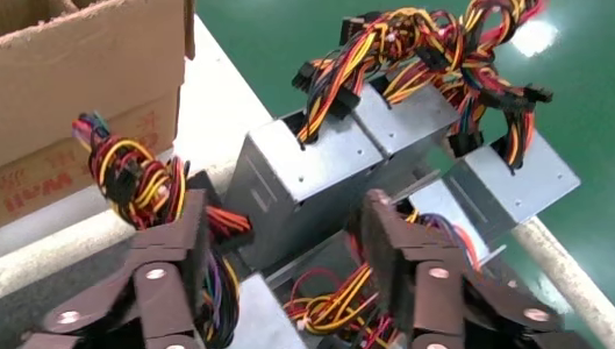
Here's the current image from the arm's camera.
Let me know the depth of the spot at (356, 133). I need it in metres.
0.384 metres.
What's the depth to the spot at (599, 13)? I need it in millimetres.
2284 millimetres.
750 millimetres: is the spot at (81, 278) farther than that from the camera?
No.
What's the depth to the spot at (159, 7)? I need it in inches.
17.3 inches.
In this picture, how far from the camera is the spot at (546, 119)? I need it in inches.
75.3 inches.
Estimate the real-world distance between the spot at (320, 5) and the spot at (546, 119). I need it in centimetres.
92.2 centimetres.
